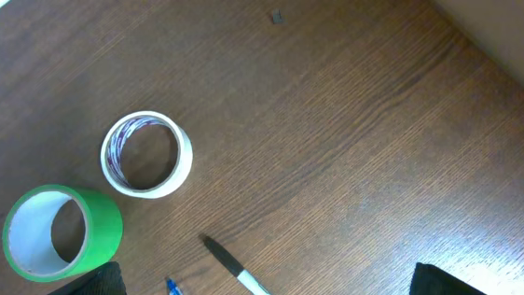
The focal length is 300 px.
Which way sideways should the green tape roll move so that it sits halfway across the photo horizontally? right
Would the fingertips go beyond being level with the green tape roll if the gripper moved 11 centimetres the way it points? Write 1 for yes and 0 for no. 0
